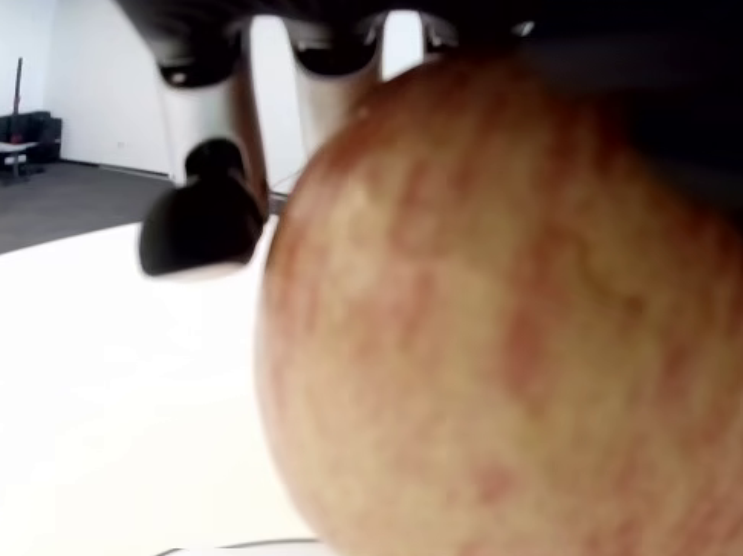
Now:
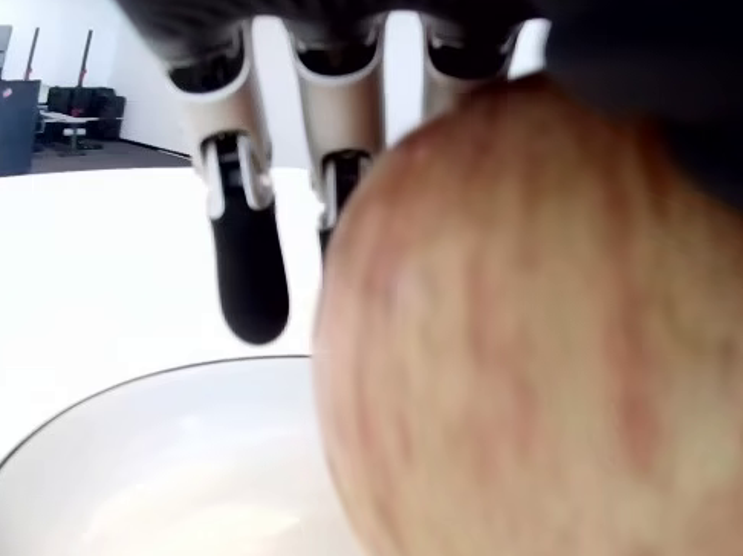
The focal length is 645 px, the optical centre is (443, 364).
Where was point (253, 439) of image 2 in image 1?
out of view
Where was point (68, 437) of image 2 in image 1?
out of view
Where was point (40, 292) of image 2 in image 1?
out of view
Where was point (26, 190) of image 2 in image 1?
out of view
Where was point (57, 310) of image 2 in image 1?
[16, 463]
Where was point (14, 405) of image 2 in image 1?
out of view
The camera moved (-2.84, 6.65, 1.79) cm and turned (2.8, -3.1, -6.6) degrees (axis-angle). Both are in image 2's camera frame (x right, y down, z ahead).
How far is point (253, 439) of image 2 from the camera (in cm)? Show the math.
Match in image 1: out of view, so can't triangulate
Estimated depth ≈ 16.8 cm
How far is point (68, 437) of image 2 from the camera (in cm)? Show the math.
Match in image 1: out of view, so can't triangulate
Estimated depth ≈ 12.9 cm
